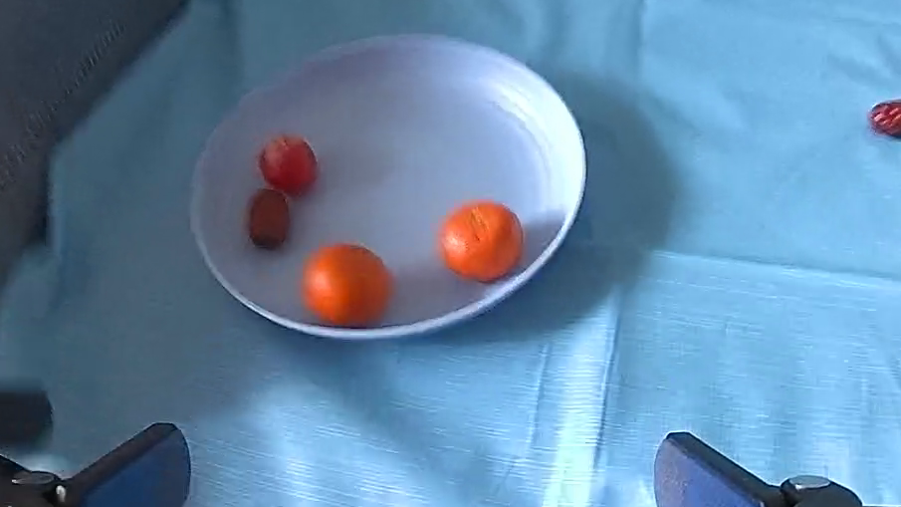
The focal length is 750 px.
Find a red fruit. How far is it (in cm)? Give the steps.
Location: (289, 162)
Edges: (267, 142), (310, 186)
Apparent size = √((310 − 267)² + (186 − 142)²) = 62 px
Actual size ≈ 3.3 cm
Depth = focal length × actual size ÷ apparent size = 750 × 3.3 ÷ 62 = 39.9 cm
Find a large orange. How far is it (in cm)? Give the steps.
Location: (482, 238)
Edges: (440, 242), (523, 242)
Apparent size = 523 − 440 = 83 px
Actual size ≈ 3.7 cm
Depth = focal length × actual size ÷ apparent size = 750 × 3.7 ÷ 83 = 33.4 cm
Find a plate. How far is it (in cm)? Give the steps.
Location: (416, 126)
Edges: (191, 220), (583, 155)
Apparent size = √((583 − 191)² + (220 − 155)²) = 397 px
Actual size ≈ 19.6 cm
Depth = focal length × actual size ÷ apparent size = 750 × 19.6 ÷ 397 = 37.0 cm
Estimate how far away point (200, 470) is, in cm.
31.0
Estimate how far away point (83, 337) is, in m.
0.35
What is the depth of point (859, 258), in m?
0.32
